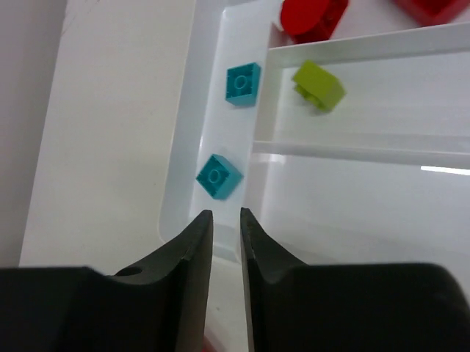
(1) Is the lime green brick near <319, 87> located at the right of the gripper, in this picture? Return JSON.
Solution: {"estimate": true}
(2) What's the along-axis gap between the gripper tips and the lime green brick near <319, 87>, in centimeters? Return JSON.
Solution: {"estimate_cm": 10.8}
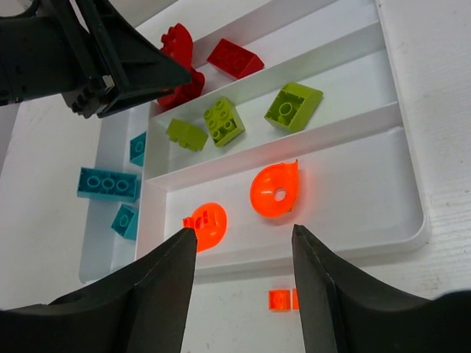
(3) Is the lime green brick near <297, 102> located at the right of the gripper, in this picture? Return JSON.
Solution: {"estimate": true}
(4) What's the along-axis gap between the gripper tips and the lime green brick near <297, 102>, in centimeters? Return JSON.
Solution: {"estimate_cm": 18.2}
